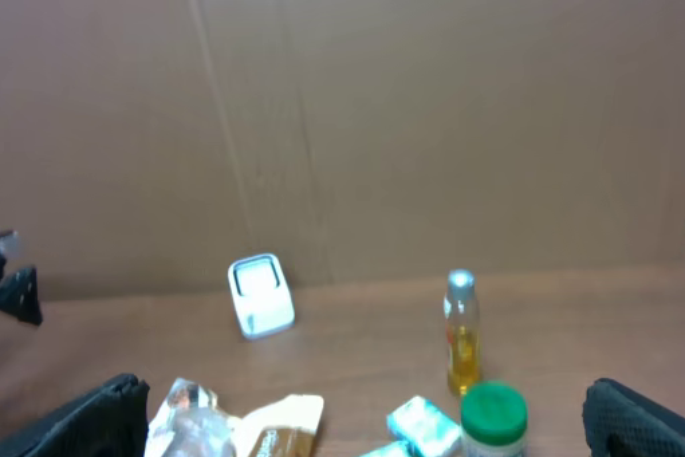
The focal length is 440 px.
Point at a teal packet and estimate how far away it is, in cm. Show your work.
Location: (421, 424)
Edge pixels: (399, 407), (451, 453)
Size in pixels = sqrt((451 - 399)**2 + (453 - 407)**2) = 69 px
Physical size ~ 7.9 cm
Distance = focal length * physical size / size in pixels = 440 * 7.9 / 69 = 50.4 cm
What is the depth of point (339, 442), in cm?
51.6
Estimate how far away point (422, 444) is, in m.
0.467
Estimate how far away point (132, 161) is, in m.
0.795
